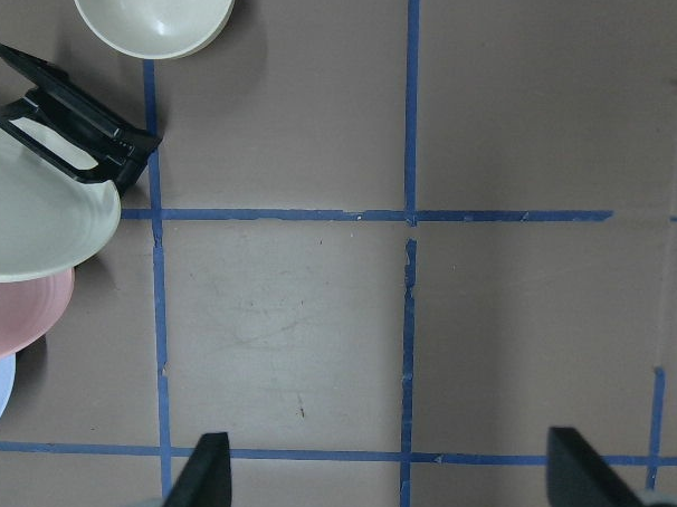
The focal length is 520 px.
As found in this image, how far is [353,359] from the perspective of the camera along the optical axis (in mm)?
502

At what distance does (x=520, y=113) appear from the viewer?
0.47 metres

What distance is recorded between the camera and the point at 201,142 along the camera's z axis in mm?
482

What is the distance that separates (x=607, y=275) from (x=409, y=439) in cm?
24.5

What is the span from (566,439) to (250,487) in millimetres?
456

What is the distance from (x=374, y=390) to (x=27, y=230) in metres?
0.33

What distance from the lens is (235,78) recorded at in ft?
1.55

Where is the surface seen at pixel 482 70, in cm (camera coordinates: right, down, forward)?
(12.8, -16.3, 46.3)

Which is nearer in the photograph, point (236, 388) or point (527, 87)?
point (527, 87)

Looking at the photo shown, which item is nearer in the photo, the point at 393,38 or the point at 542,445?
the point at 393,38

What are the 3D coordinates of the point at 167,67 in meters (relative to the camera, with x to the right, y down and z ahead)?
(-0.156, -0.170, 0.475)

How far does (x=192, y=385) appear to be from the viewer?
1.682ft

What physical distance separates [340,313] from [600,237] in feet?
0.83

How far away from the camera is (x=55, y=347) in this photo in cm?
51.4

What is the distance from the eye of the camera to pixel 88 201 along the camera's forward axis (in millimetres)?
457

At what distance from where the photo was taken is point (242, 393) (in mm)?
512

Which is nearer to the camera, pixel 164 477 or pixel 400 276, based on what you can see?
pixel 400 276

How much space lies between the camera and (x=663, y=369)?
48.9 centimetres

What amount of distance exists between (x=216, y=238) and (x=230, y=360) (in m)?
0.12

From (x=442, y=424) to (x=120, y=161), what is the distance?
38.9 cm

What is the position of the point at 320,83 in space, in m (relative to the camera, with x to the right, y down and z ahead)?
(-0.017, -0.154, 0.471)
